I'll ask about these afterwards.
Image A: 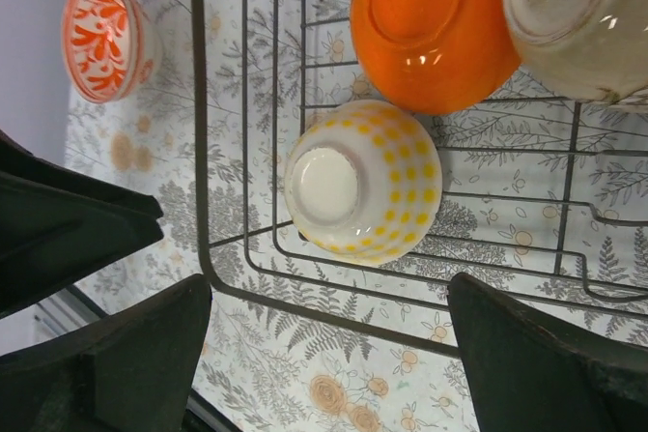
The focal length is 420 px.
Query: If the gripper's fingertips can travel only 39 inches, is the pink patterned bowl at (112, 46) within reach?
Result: yes
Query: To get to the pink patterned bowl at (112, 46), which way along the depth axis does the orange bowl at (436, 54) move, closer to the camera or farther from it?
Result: farther
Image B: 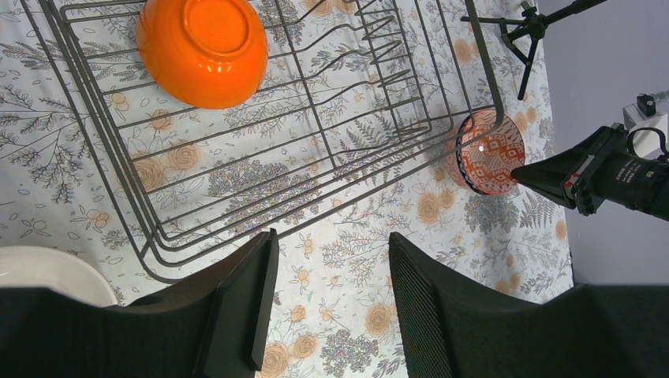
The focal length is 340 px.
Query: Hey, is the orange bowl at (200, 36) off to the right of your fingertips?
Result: no
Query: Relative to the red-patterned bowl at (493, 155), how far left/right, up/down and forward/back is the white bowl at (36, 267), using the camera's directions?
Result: left by 18.5 inches, then down by 4.5 inches, then back by 8.9 inches
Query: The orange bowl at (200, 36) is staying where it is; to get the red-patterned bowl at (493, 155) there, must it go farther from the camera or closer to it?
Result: closer
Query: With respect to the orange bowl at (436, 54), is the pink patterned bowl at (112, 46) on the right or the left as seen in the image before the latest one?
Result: left
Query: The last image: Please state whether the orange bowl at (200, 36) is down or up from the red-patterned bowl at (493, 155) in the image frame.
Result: up
